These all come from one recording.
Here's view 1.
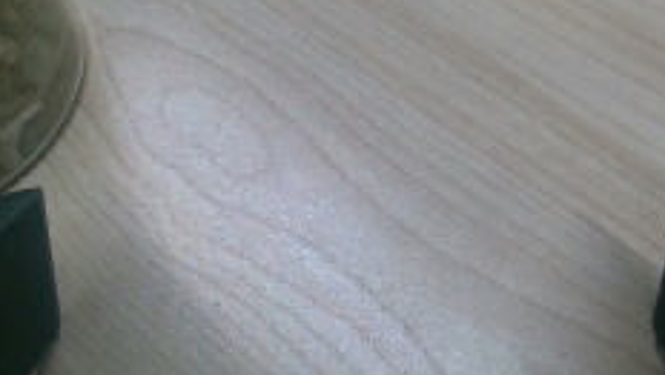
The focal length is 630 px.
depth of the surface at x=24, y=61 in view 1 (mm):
111
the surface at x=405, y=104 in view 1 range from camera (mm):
134
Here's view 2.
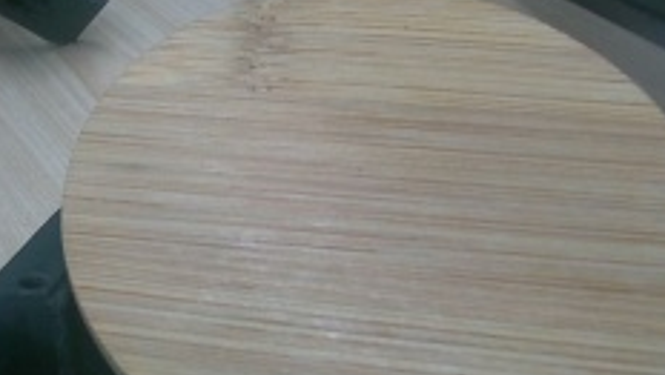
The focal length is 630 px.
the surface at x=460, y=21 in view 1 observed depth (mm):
144
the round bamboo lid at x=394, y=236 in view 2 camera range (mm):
72
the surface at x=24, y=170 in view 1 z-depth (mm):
124
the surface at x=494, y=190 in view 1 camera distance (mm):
126
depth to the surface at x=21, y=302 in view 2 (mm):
70
